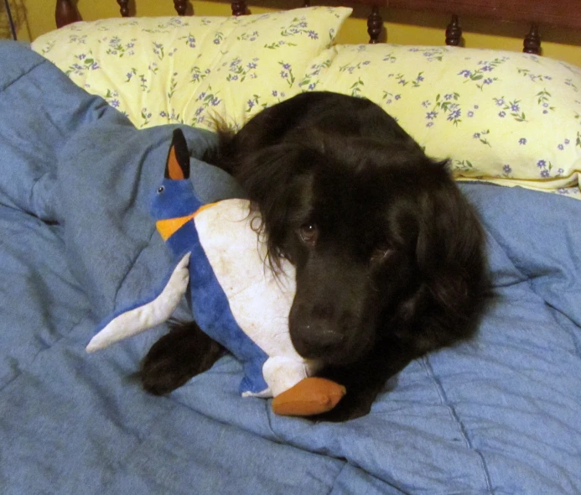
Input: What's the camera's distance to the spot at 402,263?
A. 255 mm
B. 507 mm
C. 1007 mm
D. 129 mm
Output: C
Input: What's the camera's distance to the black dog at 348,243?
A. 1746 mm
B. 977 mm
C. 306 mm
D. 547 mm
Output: B
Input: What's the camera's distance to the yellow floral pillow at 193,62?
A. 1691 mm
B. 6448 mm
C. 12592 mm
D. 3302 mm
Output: A
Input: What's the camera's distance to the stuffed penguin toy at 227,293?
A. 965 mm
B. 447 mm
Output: A
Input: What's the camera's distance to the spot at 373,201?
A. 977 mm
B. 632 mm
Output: A
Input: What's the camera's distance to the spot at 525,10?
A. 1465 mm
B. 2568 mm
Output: A
